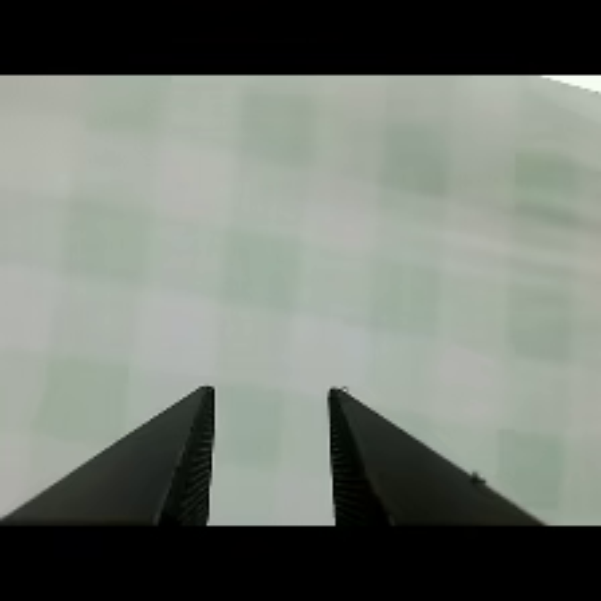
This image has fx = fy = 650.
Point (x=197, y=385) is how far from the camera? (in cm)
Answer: Roughly 31.9 cm.
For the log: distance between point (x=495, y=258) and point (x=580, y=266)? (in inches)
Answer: Roughly 2.1 in.
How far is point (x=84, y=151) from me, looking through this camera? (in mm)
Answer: Roughly 323 mm.
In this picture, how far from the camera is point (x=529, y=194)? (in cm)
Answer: Roughly 36.8 cm.
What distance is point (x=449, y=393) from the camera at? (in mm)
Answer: Roughly 344 mm.
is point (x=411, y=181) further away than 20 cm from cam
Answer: Yes.
